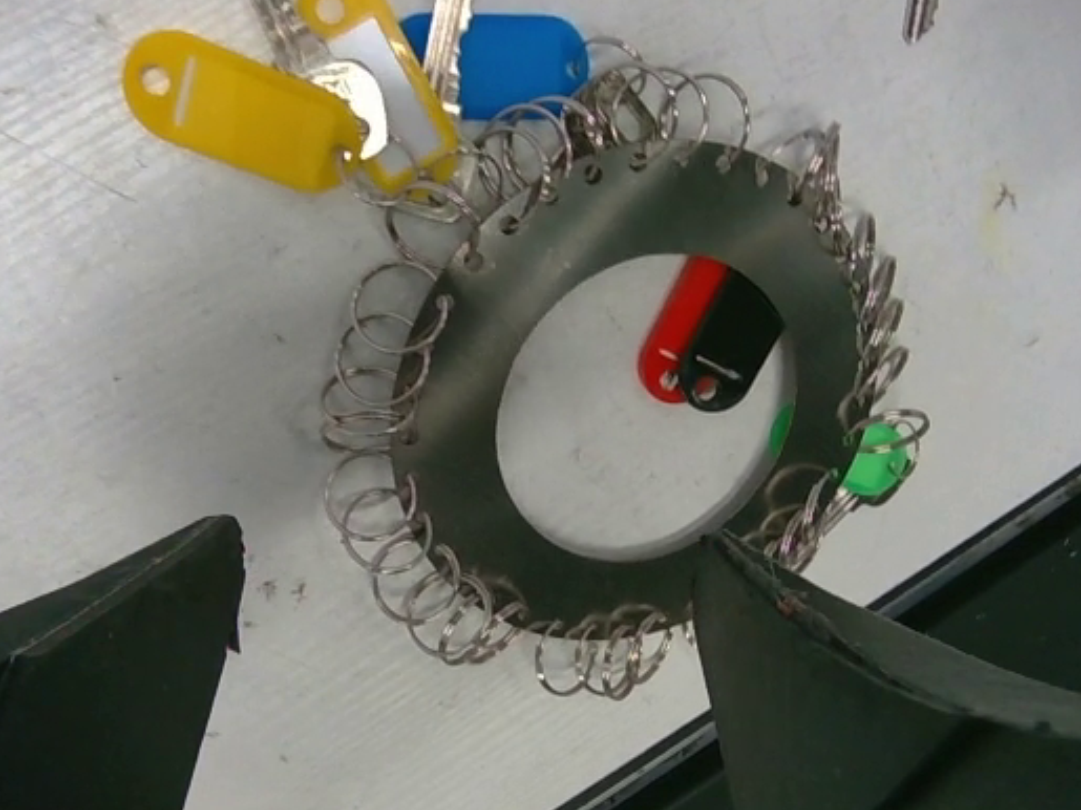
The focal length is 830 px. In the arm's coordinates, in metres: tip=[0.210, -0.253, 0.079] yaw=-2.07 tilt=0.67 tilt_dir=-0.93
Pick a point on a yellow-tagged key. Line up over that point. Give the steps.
Yellow-tagged key: at (223, 105)
Spot straight below the gripper: (397, 447)
Offset right in the picture ≈ -0.035 m
Offset up in the picture ≈ 0.077 m
Picture right, in the arm's axes = (cos(yaw), sin(yaw)) = (cos(-2.07), sin(-2.07)) = (-0.479, -0.878)
Picture up, in the arm's axes = (-sin(yaw), cos(yaw)) = (0.878, -0.479)
Move = offset right * picture right + offset up * picture up = -0.035 * (-0.479, -0.878) + 0.077 * (0.878, -0.479) = (0.084, -0.006) m
New position = tip + move = (0.210, -0.253) + (0.084, -0.006) = (0.294, -0.259) m
Length of the move = sqrt(0.084^2 + (-0.006)^2) = 0.084 m
Lined up already (within 0.02 m)? 0.084 >= 0.02, so no
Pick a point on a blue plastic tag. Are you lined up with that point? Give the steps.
Blue plastic tag: at (517, 57)
Spot straight below the gripper: (397, 447)
Offset right in the picture ≈ 0.029 m
Offset up in the picture ≈ 0.090 m
Picture right, in the arm's axes = (cos(yaw), sin(yaw)) = (cos(-2.07), sin(-2.07)) = (-0.479, -0.878)
Picture up, in the arm's axes = (-sin(yaw), cos(yaw)) = (0.878, -0.479)
Move = offset right * picture right + offset up * picture up = 0.029 * (-0.479, -0.878) + 0.090 * (0.878, -0.479) = (0.065, -0.069) m
New position = tip + move = (0.210, -0.253) + (0.065, -0.069) = (0.275, -0.322) m
Length of the move = sqrt(0.065^2 + (-0.069)^2) = 0.095 m
Lined up (within 0.02 m)? 0.095 >= 0.02, so no
